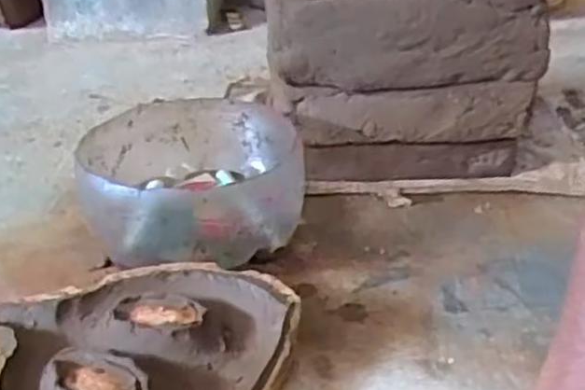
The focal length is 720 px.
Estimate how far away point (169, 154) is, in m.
0.75
